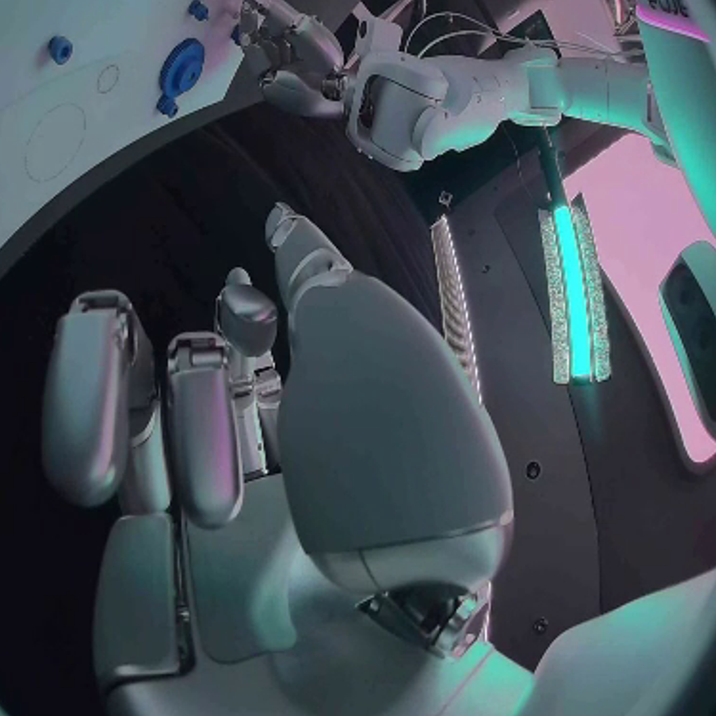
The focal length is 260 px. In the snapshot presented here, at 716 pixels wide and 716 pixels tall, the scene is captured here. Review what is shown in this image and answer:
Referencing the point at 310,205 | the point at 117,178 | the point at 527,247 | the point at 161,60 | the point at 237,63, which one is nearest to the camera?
the point at 161,60

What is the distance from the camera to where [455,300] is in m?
2.17

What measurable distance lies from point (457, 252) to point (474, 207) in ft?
2.05

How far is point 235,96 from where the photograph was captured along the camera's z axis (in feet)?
1.10

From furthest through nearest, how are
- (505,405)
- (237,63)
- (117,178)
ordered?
(505,405) > (237,63) > (117,178)

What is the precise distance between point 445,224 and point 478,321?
4.807 ft

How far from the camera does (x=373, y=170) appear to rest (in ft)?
6.54

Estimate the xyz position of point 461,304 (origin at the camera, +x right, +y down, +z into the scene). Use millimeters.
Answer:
(879, -341, 2100)

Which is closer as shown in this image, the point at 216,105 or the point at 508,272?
the point at 216,105

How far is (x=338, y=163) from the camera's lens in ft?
4.57

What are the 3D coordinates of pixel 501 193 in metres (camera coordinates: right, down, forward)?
(1.612, -1.350, 2.380)

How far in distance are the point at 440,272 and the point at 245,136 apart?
2179 millimetres

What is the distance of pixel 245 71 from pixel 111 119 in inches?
10.85

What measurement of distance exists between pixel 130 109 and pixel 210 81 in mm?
147

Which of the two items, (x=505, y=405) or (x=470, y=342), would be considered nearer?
(x=505, y=405)

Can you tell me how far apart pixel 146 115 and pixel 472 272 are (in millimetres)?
2415

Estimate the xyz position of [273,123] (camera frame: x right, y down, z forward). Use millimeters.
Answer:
(-353, -851, 923)

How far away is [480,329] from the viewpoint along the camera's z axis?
6.012 ft

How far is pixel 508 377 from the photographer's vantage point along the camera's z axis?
1.50 m

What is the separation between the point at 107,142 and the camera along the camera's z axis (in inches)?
5.39

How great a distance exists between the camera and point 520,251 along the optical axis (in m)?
1.87

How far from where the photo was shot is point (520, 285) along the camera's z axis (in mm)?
1735

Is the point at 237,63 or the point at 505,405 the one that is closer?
the point at 237,63
